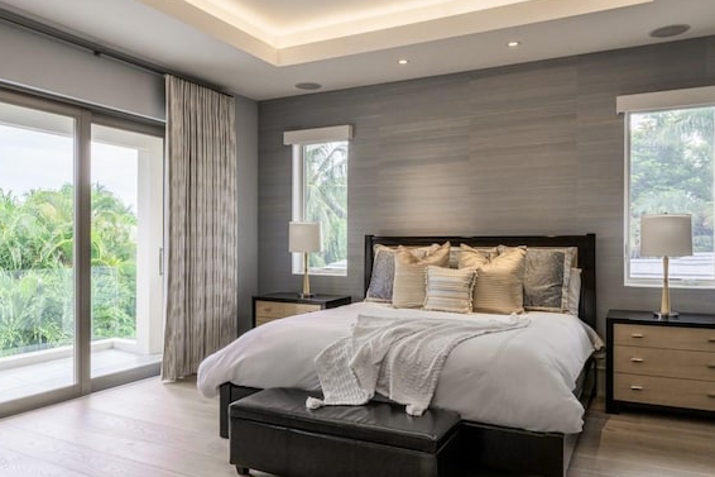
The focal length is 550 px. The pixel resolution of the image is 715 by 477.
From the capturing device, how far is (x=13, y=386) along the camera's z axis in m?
3.74

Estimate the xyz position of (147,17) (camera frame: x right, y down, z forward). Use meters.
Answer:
(-1.36, -1.43, 3.55)

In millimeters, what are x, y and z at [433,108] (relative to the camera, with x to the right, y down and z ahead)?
(678, -1157, 4944)

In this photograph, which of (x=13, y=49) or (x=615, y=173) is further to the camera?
(x=615, y=173)

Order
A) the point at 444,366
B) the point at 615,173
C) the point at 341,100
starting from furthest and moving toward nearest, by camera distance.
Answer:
the point at 341,100 > the point at 615,173 > the point at 444,366

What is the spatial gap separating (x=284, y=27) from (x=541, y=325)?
3.07 m

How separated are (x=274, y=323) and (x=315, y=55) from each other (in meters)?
2.28

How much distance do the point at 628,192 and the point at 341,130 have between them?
8.37 ft

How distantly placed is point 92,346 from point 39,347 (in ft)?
1.38

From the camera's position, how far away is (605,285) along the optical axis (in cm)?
430

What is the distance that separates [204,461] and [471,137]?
3.30 metres

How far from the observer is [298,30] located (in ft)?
15.1

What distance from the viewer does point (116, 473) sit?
2773 millimetres

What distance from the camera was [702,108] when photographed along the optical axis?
411 cm

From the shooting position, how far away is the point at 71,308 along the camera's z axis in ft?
13.5

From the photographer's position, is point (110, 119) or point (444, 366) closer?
point (444, 366)

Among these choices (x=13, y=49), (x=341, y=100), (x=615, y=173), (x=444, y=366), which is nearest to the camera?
(x=444, y=366)

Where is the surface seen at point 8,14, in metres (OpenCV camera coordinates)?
(-2.18, -1.39, 3.42)

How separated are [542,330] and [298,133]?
129 inches

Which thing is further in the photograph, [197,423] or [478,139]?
[478,139]

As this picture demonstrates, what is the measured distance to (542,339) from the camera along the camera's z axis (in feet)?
9.63

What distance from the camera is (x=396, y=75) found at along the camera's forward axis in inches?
193

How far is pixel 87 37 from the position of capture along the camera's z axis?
394cm
